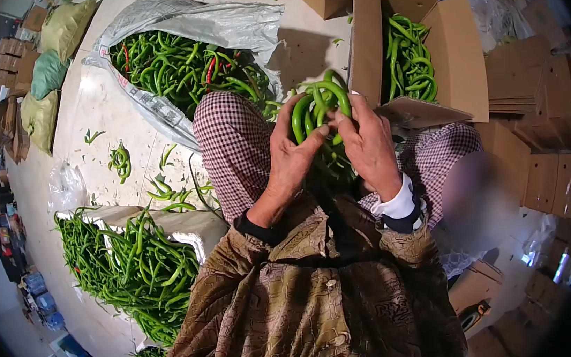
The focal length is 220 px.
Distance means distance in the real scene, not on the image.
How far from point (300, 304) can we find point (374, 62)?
0.432m

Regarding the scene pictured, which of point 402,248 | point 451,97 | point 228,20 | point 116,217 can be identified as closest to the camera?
point 402,248

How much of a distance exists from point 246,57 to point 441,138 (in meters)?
0.639

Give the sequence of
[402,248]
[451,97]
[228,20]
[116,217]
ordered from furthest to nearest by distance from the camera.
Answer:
1. [116,217]
2. [228,20]
3. [451,97]
4. [402,248]

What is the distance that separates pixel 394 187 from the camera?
0.806 ft

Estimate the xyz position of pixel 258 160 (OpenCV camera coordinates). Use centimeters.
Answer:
(-4.6, -3.1, 36.7)

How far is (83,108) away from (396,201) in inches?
62.42

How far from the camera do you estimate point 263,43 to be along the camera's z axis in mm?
472

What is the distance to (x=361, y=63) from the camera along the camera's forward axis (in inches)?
13.20

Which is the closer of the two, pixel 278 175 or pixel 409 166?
pixel 278 175

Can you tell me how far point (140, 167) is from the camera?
0.816 m

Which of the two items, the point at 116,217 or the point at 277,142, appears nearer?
the point at 277,142

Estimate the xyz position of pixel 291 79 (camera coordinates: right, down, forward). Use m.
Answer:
(0.025, -0.348, 0.704)

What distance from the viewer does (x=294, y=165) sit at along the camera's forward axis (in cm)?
29.1

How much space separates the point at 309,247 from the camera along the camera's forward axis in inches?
13.55

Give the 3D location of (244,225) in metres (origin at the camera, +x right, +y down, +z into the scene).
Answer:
(-0.062, 0.074, 0.321)

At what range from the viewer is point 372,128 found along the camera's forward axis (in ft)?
0.784

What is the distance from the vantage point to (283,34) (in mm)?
655

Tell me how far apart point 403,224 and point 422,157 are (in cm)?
17.4

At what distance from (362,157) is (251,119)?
18.4 cm

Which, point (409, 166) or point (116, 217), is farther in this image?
point (116, 217)

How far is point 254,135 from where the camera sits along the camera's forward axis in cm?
34.4

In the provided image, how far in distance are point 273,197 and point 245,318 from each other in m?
0.175
